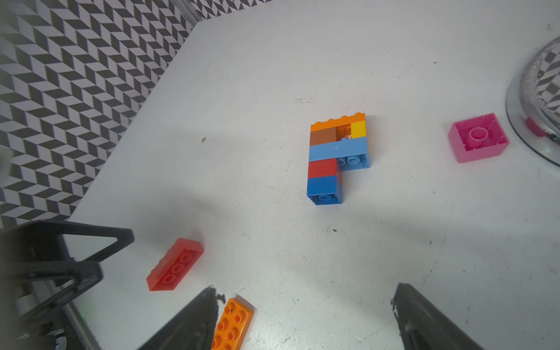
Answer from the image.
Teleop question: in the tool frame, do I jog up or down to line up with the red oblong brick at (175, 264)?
Move the gripper down.
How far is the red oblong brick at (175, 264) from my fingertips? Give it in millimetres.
Close to 222 millimetres.
